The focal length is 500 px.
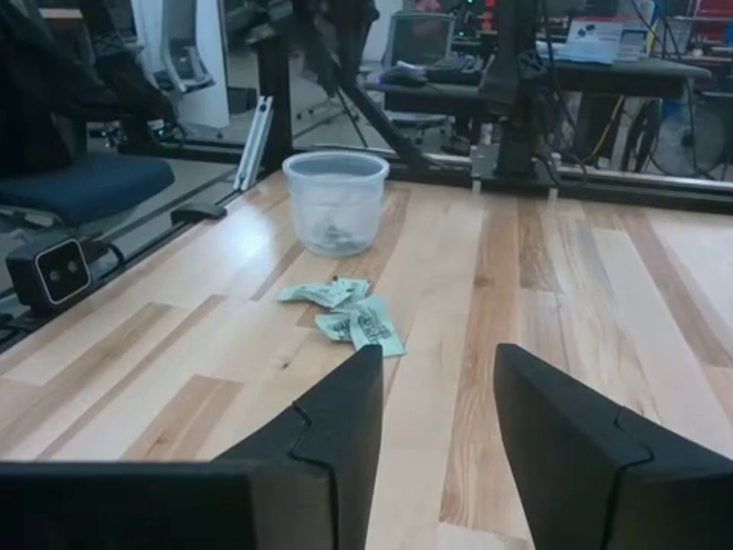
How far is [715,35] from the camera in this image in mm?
3227

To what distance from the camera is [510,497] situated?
25.1 cm

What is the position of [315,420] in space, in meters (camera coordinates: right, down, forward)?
(-0.007, 0.021, 0.070)

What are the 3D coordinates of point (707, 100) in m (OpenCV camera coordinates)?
(2.342, -1.200, 3.250)

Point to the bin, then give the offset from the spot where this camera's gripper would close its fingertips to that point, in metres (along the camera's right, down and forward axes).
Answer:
[336,207], offset (-0.044, -0.083, 0.363)

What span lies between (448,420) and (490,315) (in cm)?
13.3

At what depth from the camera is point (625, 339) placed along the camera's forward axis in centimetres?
38.0

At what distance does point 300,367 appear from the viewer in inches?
13.57

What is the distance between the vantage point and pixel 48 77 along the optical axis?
3.874 feet

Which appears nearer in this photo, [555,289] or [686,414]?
[686,414]

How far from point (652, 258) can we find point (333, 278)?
342 mm

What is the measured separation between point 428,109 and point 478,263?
2.651 ft

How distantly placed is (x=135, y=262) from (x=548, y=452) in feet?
1.582

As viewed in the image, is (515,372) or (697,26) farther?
(697,26)

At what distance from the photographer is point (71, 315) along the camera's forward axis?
40.0 cm

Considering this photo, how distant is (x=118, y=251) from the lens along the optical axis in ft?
1.565

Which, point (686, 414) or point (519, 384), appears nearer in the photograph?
point (519, 384)

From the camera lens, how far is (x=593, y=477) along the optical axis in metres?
0.063
